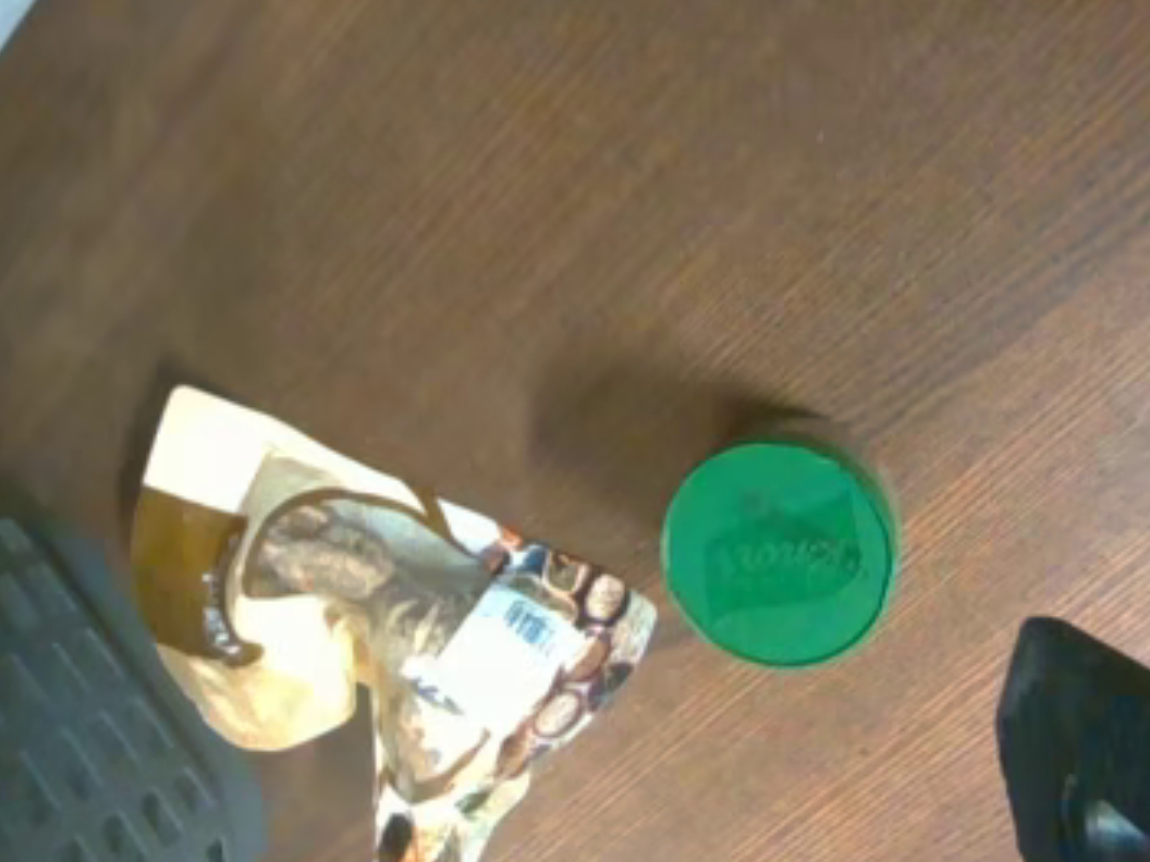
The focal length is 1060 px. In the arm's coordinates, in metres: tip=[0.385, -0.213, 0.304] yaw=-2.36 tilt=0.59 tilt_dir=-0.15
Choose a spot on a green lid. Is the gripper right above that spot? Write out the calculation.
Green lid: pixel (779, 540)
Where the gripper would land: (760, 433)
Error right in the picture ≈ 0.005 m
Error up in the picture ≈ -0.030 m
Picture right, in the arm's axes = (cos(yaw), sin(yaw)) = (cos(-2.36), sin(-2.36)) = (-0.710, -0.704)
Picture up, in the arm's axes = (-sin(yaw), cos(yaw)) = (0.704, -0.710)
Move = error right · picture right + error up · picture up = 0.005 · (-0.710, -0.704) + (-0.030) · (0.704, -0.710) = (-0.025, 0.018) m
Goal = tip + move = (0.385, -0.213) + (-0.025, 0.018) = (0.360, -0.195) m
Length of the move = √((-0.025)² + 0.018²) = 0.031 m
Lined up (within 0.02 m)? 0.031 ≥ 0.02, so no
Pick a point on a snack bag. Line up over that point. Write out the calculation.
Snack bag: pixel (328, 582)
Where the gripper would land: (760, 433)
Error right in the picture ≈ -0.171 m
Error up in the picture ≈ -0.071 m
Picture right, in the arm's axes = (cos(yaw), sin(yaw)) = (cos(-2.36), sin(-2.36)) = (-0.710, -0.704)
Picture up, in the arm's axes = (-sin(yaw), cos(yaw)) = (0.704, -0.710)
Move = error right · picture right + error up · picture up = -0.171 · (-0.710, -0.704) + (-0.071) · (0.704, -0.710) = (0.071, 0.171) m
Goal = tip + move = (0.385, -0.213) + (0.071, 0.171) = (0.456, -0.042) m
Length of the move = √(0.071² + 0.171²) = 0.185 m
Lined up before moving (within 0.02 m)? 0.185 ≥ 0.02, so no
